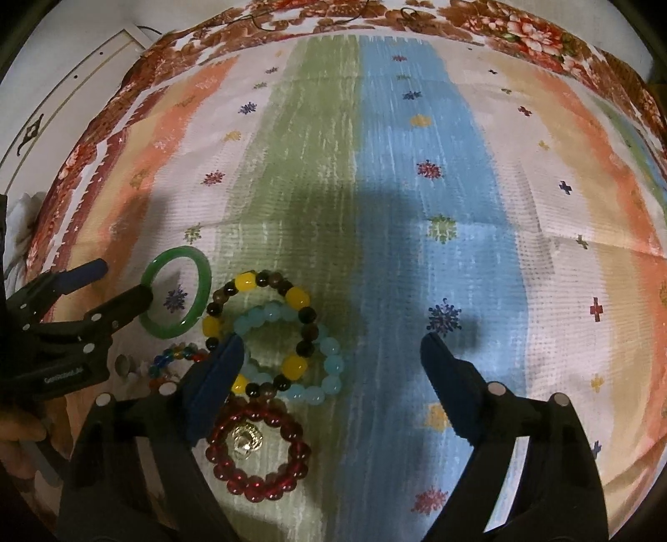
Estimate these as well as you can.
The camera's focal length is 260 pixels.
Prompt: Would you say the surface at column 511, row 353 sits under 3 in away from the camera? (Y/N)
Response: N

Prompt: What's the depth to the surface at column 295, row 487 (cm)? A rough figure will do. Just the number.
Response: 11

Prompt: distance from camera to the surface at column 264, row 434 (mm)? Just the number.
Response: 129

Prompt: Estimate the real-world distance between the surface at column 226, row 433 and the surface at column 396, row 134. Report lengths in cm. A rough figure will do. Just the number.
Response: 27

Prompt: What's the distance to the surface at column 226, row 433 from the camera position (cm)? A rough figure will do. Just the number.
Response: 13

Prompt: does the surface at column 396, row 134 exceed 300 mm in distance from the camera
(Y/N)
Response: N

